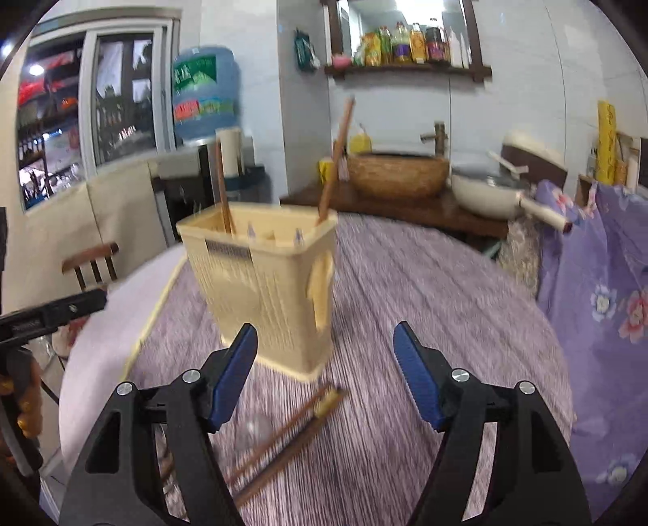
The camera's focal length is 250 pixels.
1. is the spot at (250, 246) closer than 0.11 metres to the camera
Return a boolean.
False
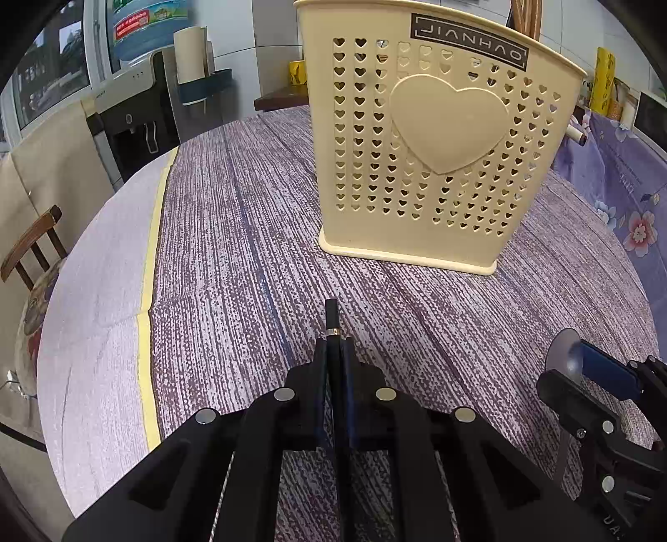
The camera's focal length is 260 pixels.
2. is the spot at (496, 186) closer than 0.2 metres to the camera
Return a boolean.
True
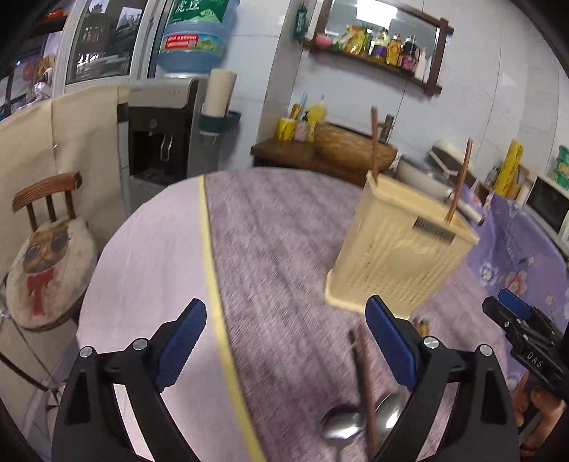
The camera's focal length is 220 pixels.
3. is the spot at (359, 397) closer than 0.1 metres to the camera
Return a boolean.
False
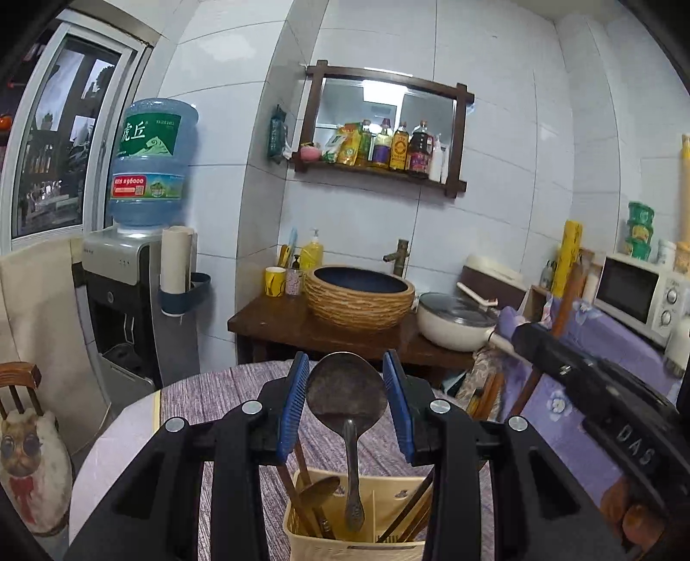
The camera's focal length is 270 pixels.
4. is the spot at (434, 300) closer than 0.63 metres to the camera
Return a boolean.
False
